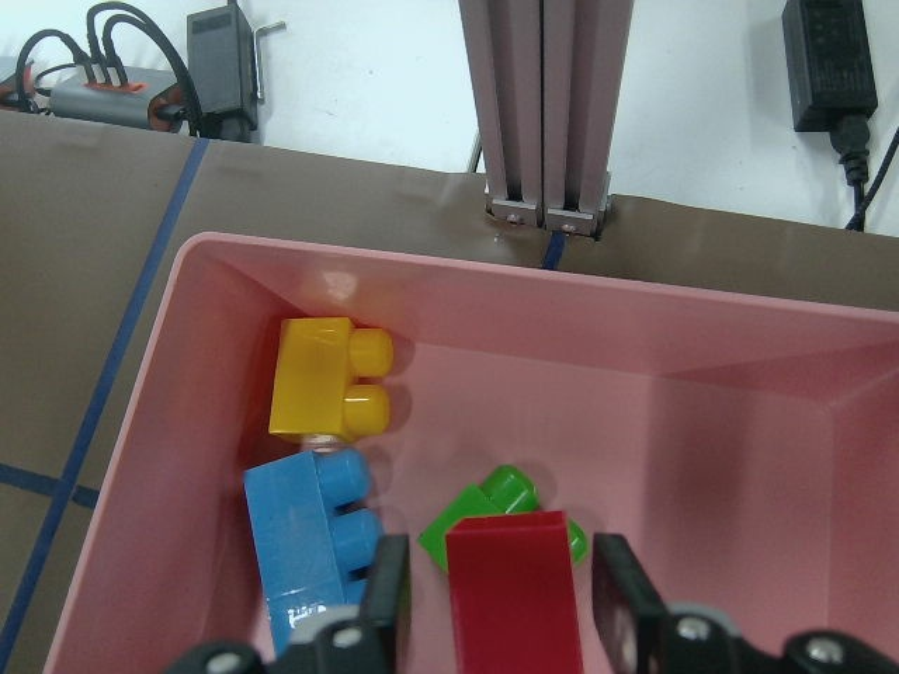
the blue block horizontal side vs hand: Left
